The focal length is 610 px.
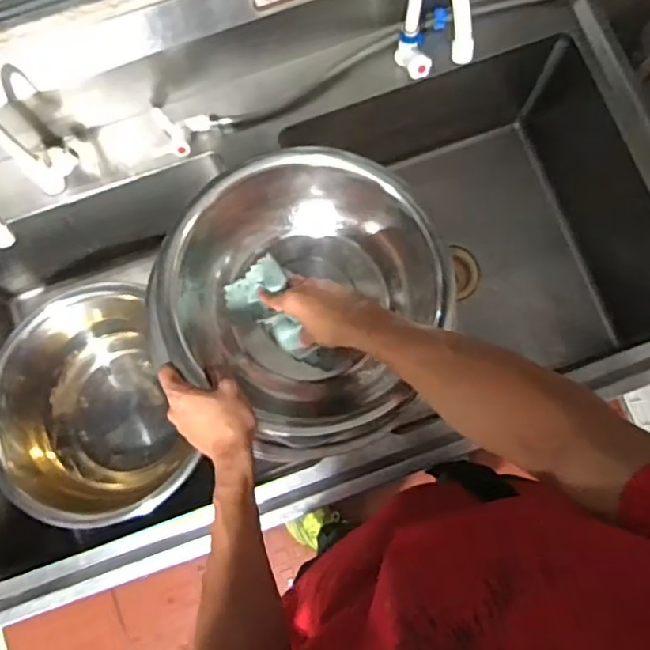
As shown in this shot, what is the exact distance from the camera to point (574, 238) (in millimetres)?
1181

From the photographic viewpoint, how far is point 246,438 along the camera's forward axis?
24.45 inches

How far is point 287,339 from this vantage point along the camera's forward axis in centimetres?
75.6

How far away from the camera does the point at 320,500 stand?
858mm

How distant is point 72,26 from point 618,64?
0.811 metres

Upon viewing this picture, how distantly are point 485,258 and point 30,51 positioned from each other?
889mm

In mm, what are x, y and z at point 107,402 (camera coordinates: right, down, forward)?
(-384, 137, 1067)

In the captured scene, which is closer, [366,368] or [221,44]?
[366,368]

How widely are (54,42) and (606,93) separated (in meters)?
0.823

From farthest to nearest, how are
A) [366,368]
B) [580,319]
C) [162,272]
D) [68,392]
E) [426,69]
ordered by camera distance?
[580,319]
[68,392]
[426,69]
[366,368]
[162,272]

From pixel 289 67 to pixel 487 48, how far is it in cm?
37.4

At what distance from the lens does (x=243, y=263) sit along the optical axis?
780 mm

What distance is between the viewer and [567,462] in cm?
44.1

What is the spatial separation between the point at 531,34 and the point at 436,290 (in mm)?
588

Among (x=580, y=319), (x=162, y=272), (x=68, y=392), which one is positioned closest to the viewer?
(x=162, y=272)

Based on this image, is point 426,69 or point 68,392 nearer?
point 426,69

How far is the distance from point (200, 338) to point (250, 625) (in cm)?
33.1

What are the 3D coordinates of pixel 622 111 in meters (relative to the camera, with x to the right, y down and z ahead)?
(0.471, -0.338, 0.958)

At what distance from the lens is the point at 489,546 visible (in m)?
0.435

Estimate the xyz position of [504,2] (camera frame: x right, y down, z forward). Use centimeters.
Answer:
(30.1, -53.9, 101.2)

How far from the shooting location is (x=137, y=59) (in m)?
0.865

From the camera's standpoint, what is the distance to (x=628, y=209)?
1066 millimetres

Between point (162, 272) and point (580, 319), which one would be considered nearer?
point (162, 272)
